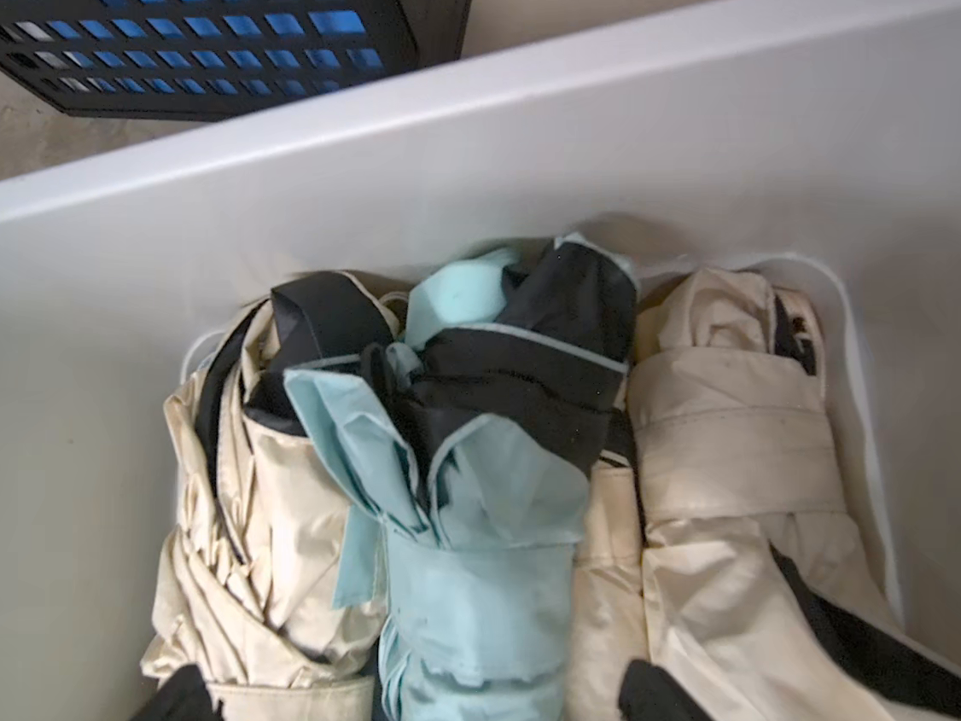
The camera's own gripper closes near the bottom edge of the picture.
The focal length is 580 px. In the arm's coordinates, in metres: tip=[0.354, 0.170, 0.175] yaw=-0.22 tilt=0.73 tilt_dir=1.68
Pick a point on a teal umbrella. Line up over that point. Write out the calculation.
Teal umbrella: pixel (482, 577)
Going straight down, the gripper lands at: (483, 639)
Gap right in the picture ≈ 0.000 m
Gap up in the picture ≈ 0.014 m
Picture right, in the arm's axes = (cos(yaw), sin(yaw)) = (cos(-0.22), sin(-0.22)) = (0.976, -0.218)
Picture up, in the arm's axes = (-sin(yaw), cos(yaw)) = (0.218, 0.976)
Move = gap right × picture right + gap up × picture up = 0.000 × (0.976, -0.218) + 0.014 × (0.218, 0.976) = (0.003, 0.014) m
Target = tip + move = (0.354, 0.170) + (0.003, 0.014) = (0.357, 0.184) m
Distance to move = √(0.003² + 0.014²) = 0.014 m
Lined up to begin with (within 0.02 m)? 0.014 < 0.02, so yes
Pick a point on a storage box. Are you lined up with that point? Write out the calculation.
Storage box: pixel (496, 136)
Going straight down, the gripper lands at: (483, 639)
Gap right in the picture ≈ 0.011 m
Gap up in the picture ≈ 0.112 m
Picture right, in the arm's axes = (cos(yaw), sin(yaw)) = (cos(-0.22), sin(-0.22)) = (0.976, -0.218)
Picture up, in the arm's axes = (-sin(yaw), cos(yaw)) = (0.218, 0.976)
Move = gap right × picture right + gap up × picture up = 0.011 × (0.976, -0.218) + 0.112 × (0.218, 0.976) = (0.035, 0.107) m
Target = tip + move = (0.354, 0.170) + (0.035, 0.107) = (0.389, 0.277) m
Distance to move = √(0.035² + 0.107²) = 0.113 m
Lined up (within 0.02 m)? 0.113 ≥ 0.02, so no
